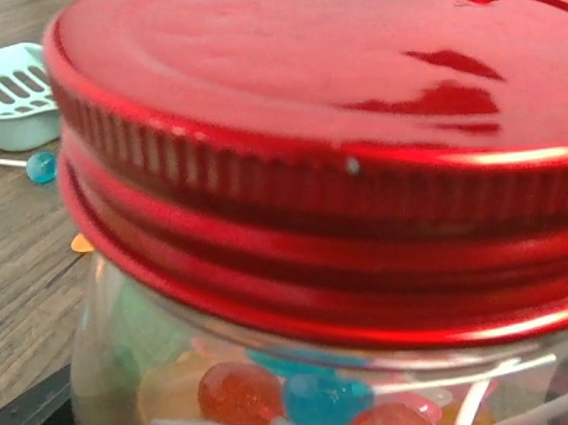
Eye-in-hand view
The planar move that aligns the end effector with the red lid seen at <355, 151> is 0 centimeters right and 6 centimeters up.
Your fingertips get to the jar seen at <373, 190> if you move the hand 0 centimeters right, 5 centimeters up and 4 centimeters back.
